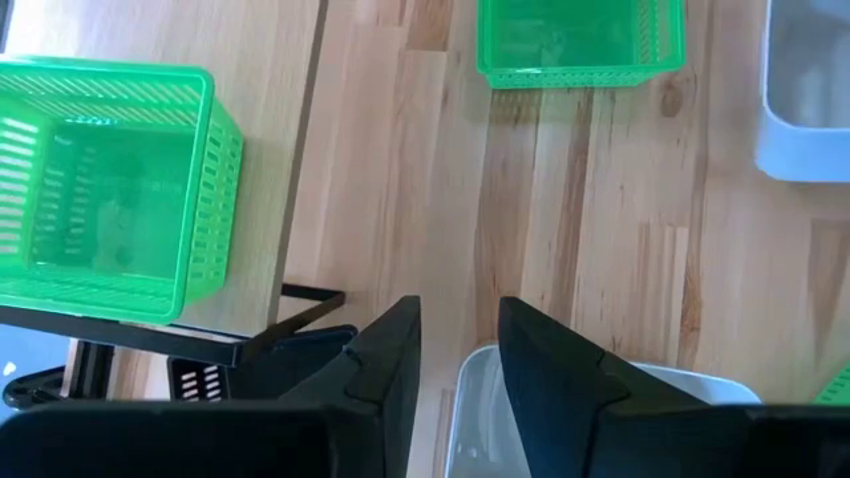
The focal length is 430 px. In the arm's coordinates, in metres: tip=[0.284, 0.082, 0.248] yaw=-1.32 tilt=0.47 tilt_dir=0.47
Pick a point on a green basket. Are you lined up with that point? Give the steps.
Green basket: at (122, 137)
Spot straight below the gripper: (475, 298)
Gap right in the image ≈ -0.203 m
Gap up in the image ≈ 0.095 m
Image right, in the arm's axes = (cos(yaw), sin(yaw)) = (cos(-1.32), sin(-1.32)) = (0.248, -0.969)
Image up, in the arm's axes = (-sin(yaw), cos(yaw)) = (0.969, 0.248)
Move = gap right × image right + gap up × image up = -0.203 × (0.248, -0.969) + 0.095 × (0.969, 0.248) = (0.042, 0.220) m
Goal = tip + move = (0.284, 0.082) + (0.042, 0.220) = (0.326, 0.302) m
Length of the move = √(0.042² + 0.220²) = 0.224 m
Lined up (within 0.02 m)? 0.224 ≥ 0.02, so no
